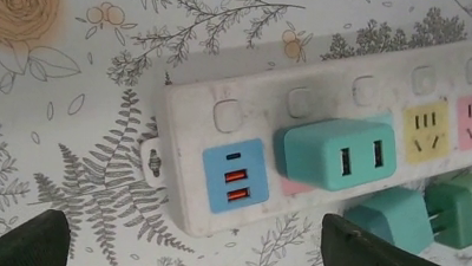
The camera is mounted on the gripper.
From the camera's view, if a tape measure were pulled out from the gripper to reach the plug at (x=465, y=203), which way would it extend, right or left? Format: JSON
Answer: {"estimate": "right"}
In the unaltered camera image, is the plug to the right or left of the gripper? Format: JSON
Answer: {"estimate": "right"}
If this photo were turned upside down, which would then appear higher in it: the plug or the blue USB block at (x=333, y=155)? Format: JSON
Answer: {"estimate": "the plug"}
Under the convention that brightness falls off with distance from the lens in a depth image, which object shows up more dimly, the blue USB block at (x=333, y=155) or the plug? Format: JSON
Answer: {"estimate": "the plug"}
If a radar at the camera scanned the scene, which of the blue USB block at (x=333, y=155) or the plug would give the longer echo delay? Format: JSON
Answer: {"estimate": "the plug"}
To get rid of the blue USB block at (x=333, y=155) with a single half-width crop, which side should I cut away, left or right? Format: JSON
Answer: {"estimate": "right"}
